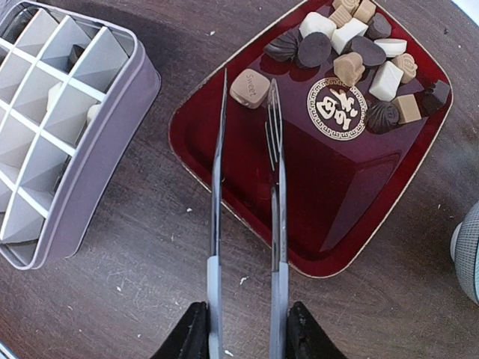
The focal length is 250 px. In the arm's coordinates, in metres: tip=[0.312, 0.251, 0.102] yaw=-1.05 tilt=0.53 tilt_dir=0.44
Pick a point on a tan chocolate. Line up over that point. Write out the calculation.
Tan chocolate: at (349, 69)
Spot straight below the gripper: (241, 264)
Gap right in the picture ≈ 0.088 m
Gap up in the picture ≈ 0.147 m
Picture right, in the arm's axes = (cos(yaw), sin(yaw)) = (cos(-1.05), sin(-1.05)) = (0.498, -0.867)
Picture up, in the arm's axes = (-sin(yaw), cos(yaw)) = (0.867, 0.498)
Move = gap right * picture right + gap up * picture up = 0.088 * (0.498, -0.867) + 0.147 * (0.867, 0.498) = (0.171, -0.003) m
Goal = tip + move = (0.312, 0.251) + (0.171, -0.003) = (0.483, 0.248) m
Length of the move = sqrt(0.171^2 + (-0.003)^2) = 0.171 m
Already lined up (within 0.02 m)? 0.171 >= 0.02, so no
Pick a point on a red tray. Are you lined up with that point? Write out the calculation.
Red tray: at (346, 185)
Spot straight below the gripper: (241, 264)
Gap right in the picture ≈ 0.085 m
Gap up in the picture ≈ 0.057 m
Picture right, in the arm's axes = (cos(yaw), sin(yaw)) = (cos(-1.05), sin(-1.05)) = (0.498, -0.867)
Picture up, in the arm's axes = (-sin(yaw), cos(yaw)) = (0.867, 0.498)
Move = gap right * picture right + gap up * picture up = 0.085 * (0.498, -0.867) + 0.057 * (0.867, 0.498) = (0.092, -0.045) m
Goal = tip + move = (0.312, 0.251) + (0.092, -0.045) = (0.404, 0.206) m
Length of the move = sqrt(0.092^2 + (-0.045)^2) = 0.102 m
Lined up (within 0.02 m)? 0.102 >= 0.02, so no
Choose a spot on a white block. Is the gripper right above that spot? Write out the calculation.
White block: at (385, 86)
Spot straight below the gripper: (241, 264)
Gap right in the picture ≈ 0.123 m
Gap up in the picture ≈ 0.138 m
Picture right, in the arm's axes = (cos(yaw), sin(yaw)) = (cos(-1.05), sin(-1.05)) = (0.498, -0.867)
Picture up, in the arm's axes = (-sin(yaw), cos(yaw)) = (0.867, 0.498)
Move = gap right * picture right + gap up * picture up = 0.123 * (0.498, -0.867) + 0.138 * (0.867, 0.498) = (0.181, -0.038) m
Goal = tip + move = (0.312, 0.251) + (0.181, -0.038) = (0.493, 0.213) m
Length of the move = sqrt(0.181^2 + (-0.038)^2) = 0.185 m
Lined up (within 0.02 m)? 0.185 >= 0.02, so no
